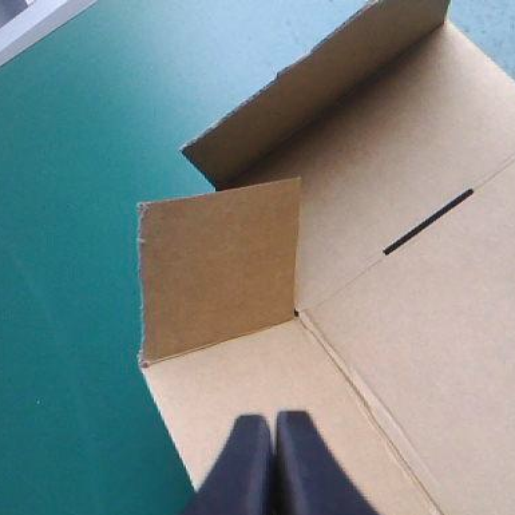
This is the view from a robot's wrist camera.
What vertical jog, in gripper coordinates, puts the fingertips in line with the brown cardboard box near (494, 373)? It's 8.6cm down in the gripper's frame.
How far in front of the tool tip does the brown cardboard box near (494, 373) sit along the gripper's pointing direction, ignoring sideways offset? I'd say 19.3cm.
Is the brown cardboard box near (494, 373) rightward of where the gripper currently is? yes
